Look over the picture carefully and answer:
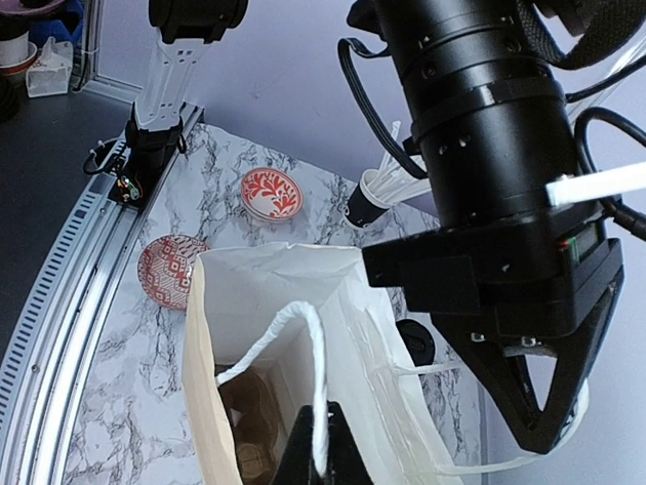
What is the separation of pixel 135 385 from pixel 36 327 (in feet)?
0.545

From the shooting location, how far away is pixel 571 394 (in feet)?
0.299

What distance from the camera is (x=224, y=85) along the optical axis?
68.6 cm

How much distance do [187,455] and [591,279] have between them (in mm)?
475

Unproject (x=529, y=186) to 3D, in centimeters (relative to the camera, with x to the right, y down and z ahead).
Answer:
(5.7, -1.5, 8.6)

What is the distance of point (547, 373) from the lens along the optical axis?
55.4 cm

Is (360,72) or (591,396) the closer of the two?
(591,396)

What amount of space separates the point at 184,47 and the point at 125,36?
43.0cm

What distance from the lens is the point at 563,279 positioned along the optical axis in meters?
0.066

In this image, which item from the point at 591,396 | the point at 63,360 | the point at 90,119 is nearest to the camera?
the point at 63,360

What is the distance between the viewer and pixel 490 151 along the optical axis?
9.1 cm

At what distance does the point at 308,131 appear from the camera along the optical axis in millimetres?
775

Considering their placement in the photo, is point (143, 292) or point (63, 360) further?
point (143, 292)

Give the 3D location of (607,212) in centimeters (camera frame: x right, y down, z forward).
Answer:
(9.1, -0.9, 8.7)

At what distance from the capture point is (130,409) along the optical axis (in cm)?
37.8

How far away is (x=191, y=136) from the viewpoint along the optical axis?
0.673 meters

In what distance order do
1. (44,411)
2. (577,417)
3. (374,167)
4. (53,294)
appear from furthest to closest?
(374,167) > (53,294) > (44,411) > (577,417)

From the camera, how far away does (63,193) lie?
0.480m

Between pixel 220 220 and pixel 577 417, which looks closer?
pixel 577 417

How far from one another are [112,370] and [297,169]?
541 mm

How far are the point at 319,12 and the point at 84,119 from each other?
1.660ft

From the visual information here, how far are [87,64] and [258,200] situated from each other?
0.510 metres

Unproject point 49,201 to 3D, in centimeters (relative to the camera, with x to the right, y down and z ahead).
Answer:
(-45.1, -6.7, 46.1)
